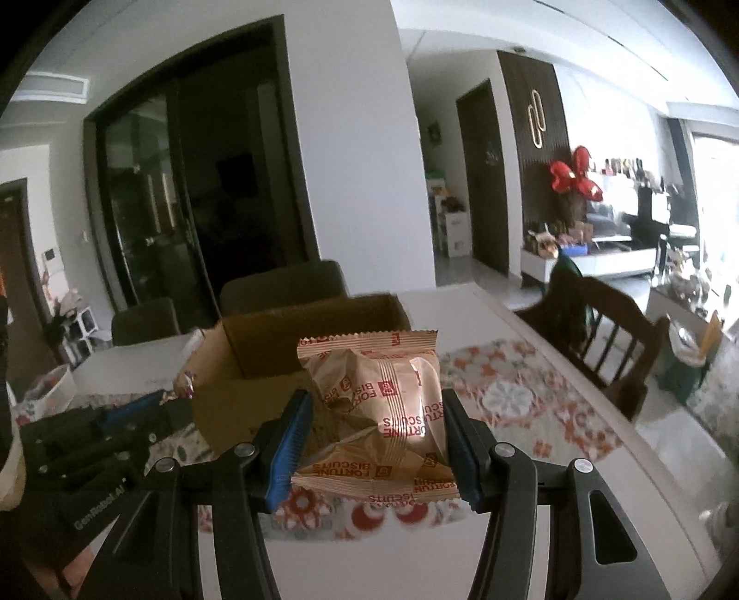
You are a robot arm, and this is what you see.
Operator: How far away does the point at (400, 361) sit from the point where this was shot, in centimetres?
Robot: 10.7 centimetres
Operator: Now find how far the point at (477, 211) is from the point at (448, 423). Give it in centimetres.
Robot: 350.3 centimetres
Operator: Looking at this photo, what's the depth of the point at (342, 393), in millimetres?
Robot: 103 millimetres
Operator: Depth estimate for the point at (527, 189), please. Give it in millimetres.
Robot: 2084 millimetres
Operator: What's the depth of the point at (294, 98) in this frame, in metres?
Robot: 1.057 metres
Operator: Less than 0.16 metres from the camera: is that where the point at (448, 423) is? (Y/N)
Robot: Y
